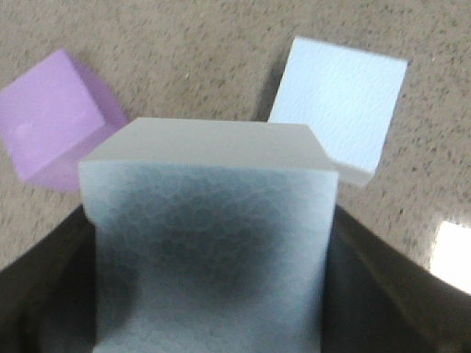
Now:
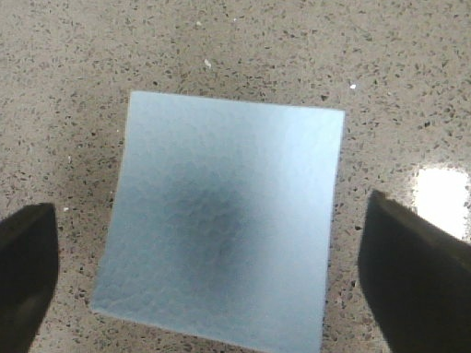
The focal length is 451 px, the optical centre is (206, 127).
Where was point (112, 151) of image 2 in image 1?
[224, 75]
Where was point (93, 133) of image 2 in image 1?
[211, 58]
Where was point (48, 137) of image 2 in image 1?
[174, 55]
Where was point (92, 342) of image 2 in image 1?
hidden
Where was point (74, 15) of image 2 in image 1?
out of view
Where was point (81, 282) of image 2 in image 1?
hidden
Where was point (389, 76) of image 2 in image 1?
[466, 57]
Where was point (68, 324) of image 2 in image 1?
hidden
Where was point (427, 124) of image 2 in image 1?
out of view
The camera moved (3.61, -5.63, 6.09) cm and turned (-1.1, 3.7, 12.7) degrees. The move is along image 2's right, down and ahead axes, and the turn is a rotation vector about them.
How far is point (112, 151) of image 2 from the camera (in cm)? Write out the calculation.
Same point in image 1: (224, 75)
Lens distortion: small
Corrected for the turn = (224, 75) rotated by (1.1, -3.7, -12.7) degrees = (182, 67)
Shift in y = 67 - 151 = -84 px
Pixels from centre = 67 - 127 = -60 px
Depth = (focal length * move down - pixels from centre * move ahead) / shift = (451 * (-5.63) - (-60) * 6.09) / (-84) = (-2539.13 - (-365.4)) / (-84) = -2173.73 / (-84) = 25.9 cm
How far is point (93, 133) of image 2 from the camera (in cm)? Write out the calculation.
Same point in image 1: (211, 58)
Lens distortion: small
Corrected for the turn = (211, 58) rotated by (1.1, -3.7, -12.7) degrees = (166, 53)
Shift in y = 53 - 133 = -80 px
Pixels from centre = 53 - 127 = -74 px
Depth = (focal length * move down - pixels from centre * move ahead) / shift = (451 * (-5.63) - (-74) * 6.09) / (-80) = (-2539.13 - (-450.66)) / (-80) = -2088.47 / (-80) = 26.1 cm
